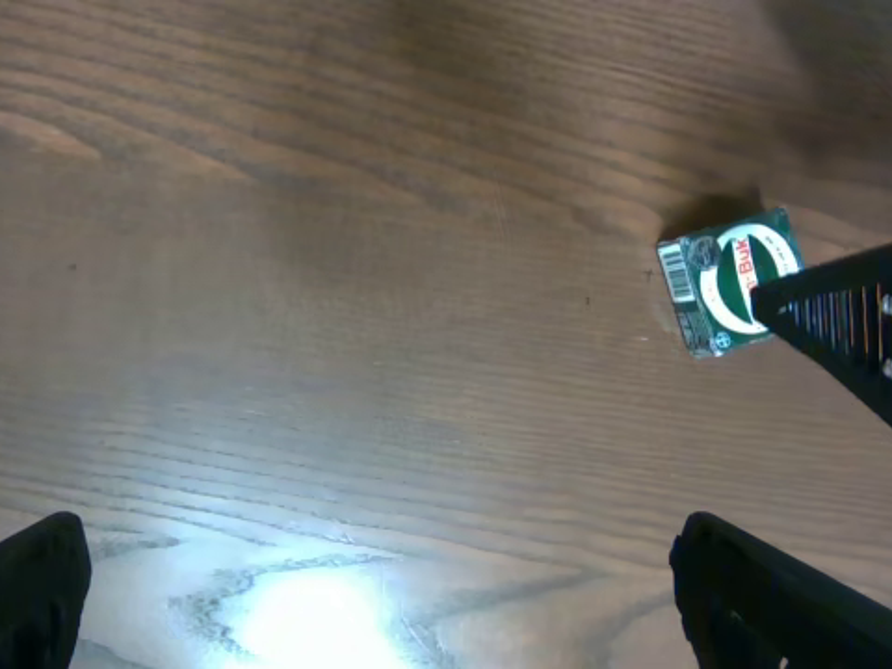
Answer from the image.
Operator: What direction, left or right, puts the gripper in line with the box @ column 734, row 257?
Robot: right
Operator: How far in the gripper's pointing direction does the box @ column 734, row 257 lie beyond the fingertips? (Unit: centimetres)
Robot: 22.3 centimetres
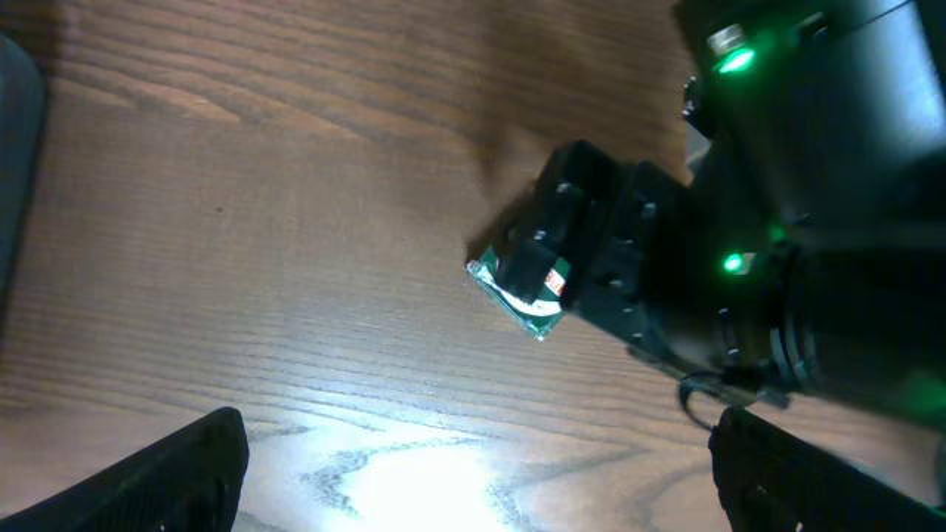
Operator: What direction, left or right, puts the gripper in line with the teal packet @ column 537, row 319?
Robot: right
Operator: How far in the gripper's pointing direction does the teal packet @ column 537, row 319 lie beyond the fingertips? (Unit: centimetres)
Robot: 17.6 centimetres
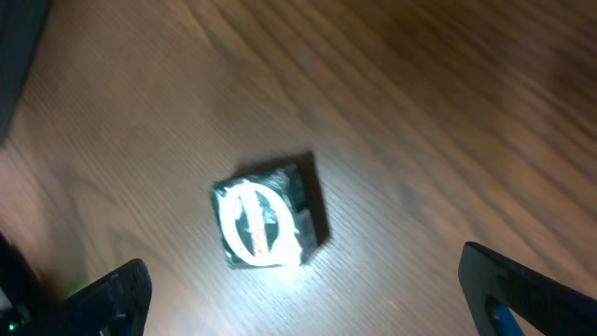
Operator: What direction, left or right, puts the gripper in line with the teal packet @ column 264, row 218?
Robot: left
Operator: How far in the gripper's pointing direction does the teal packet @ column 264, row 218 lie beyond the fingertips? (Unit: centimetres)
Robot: 9.5 centimetres
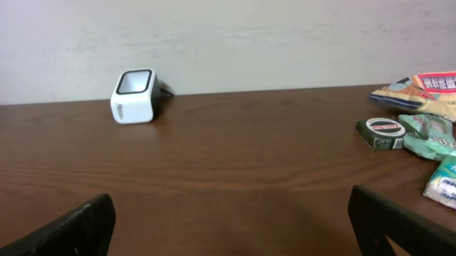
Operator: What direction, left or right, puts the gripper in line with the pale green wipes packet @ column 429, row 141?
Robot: right
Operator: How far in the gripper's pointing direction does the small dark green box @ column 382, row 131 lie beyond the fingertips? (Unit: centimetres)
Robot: 26.7 centimetres
